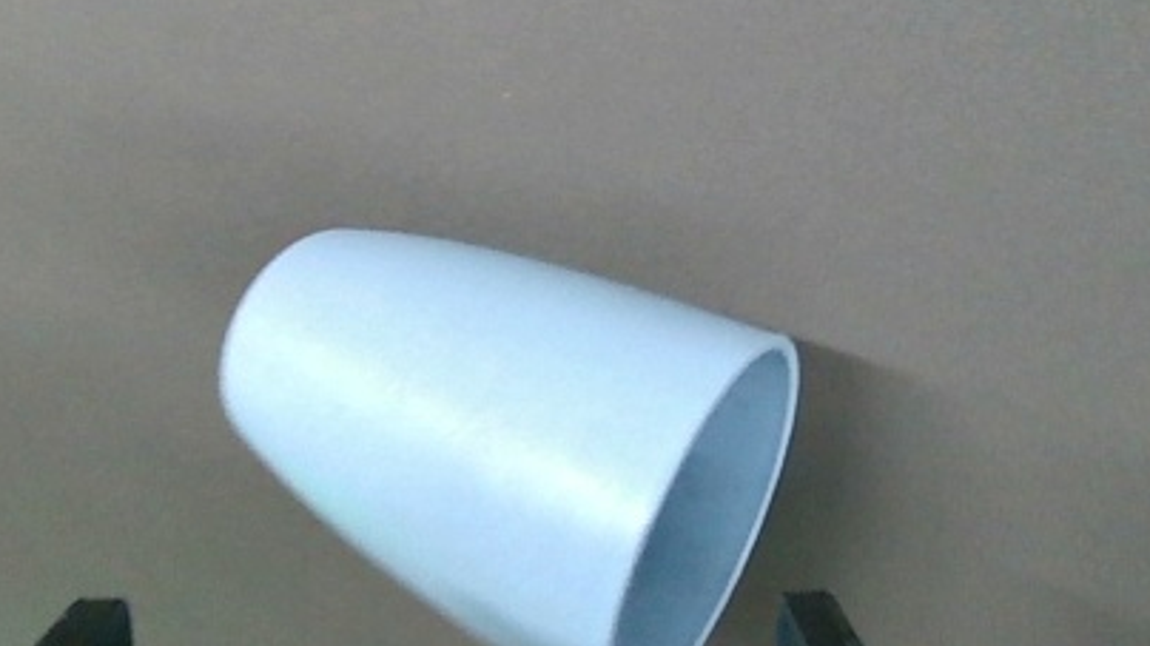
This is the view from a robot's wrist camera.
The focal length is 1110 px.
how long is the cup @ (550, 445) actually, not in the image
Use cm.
11.4 cm
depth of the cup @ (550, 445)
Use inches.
7.2 in
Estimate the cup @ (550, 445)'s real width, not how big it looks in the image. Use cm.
6.9 cm
